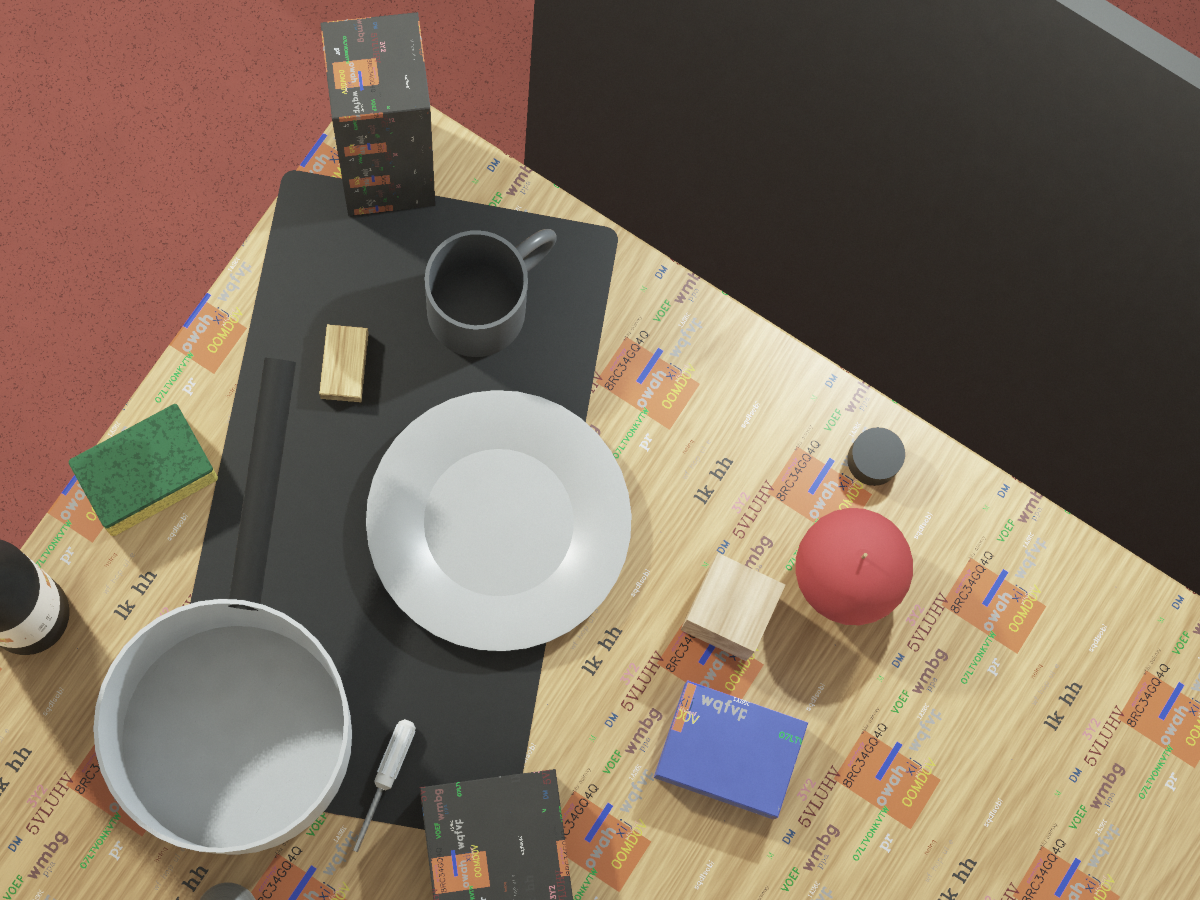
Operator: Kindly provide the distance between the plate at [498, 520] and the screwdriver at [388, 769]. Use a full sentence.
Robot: The segment joining the plate at [498, 520] and the screwdriver at [388, 769] has a length of 0.6 ft.
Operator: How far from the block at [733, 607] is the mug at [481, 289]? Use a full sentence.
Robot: The straight-line distance between the mug at [481, 289] and the block at [733, 607] is 1.0 ft.
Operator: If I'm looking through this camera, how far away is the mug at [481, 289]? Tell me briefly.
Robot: The depth at the mug at [481, 289] is 5.6 ft.
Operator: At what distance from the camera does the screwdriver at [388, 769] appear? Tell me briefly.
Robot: The depth of the screwdriver at [388, 769] is 5.3 ft.
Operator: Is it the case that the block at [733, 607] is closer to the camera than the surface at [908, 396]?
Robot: Yep
